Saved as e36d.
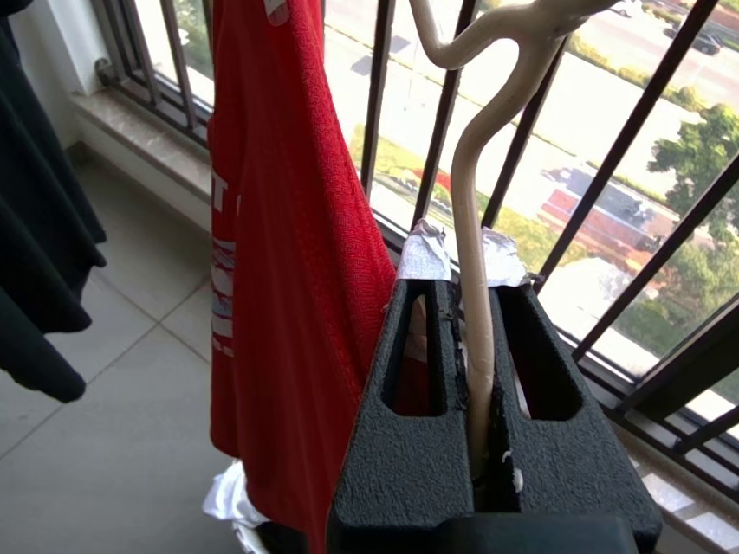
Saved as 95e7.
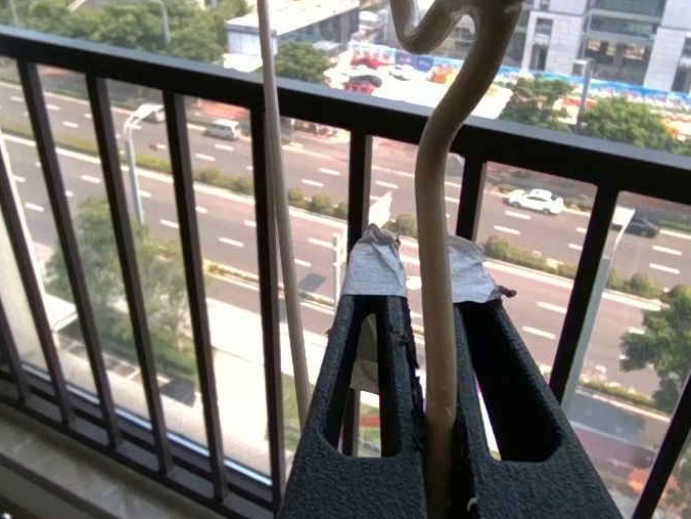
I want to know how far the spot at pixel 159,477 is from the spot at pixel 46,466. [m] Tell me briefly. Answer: Best guess: 0.23 metres.
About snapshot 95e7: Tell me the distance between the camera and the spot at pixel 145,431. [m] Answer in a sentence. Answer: It's about 1.17 metres away.
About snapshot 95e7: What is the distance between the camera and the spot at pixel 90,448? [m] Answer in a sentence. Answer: It's 1.20 metres away.
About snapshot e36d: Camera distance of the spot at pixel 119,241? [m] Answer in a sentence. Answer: The camera is 1.36 metres from the spot at pixel 119,241.
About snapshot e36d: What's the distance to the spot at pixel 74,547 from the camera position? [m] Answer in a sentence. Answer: It's roughly 1.07 metres from the lens.
